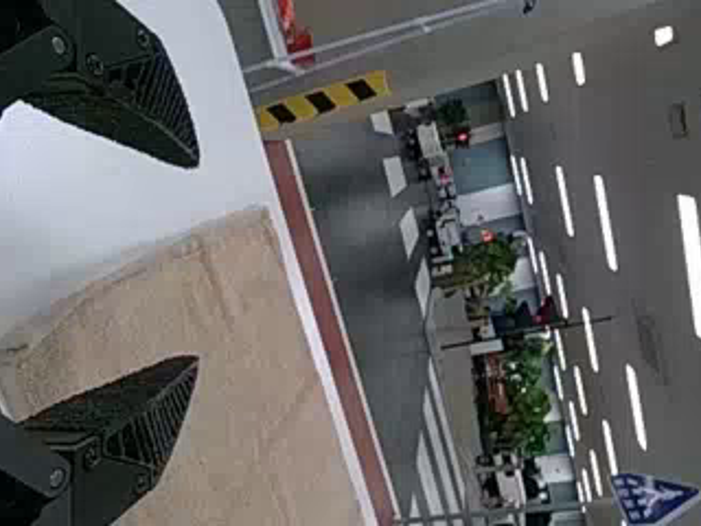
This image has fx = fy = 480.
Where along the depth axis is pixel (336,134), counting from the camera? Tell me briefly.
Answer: Its depth is about 4.44 metres.
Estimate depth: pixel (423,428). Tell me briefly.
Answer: 5.25 metres, roughly.
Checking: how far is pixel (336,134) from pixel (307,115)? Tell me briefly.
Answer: Estimated: 2.36 metres.
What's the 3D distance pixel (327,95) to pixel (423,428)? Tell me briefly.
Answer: Looks like 4.20 metres.
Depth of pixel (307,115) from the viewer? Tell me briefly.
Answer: 2.14 metres, roughly.
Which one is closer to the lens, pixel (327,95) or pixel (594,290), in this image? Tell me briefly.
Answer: The nearer one is pixel (327,95).
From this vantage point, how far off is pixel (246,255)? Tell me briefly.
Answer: Depth: 0.47 metres.
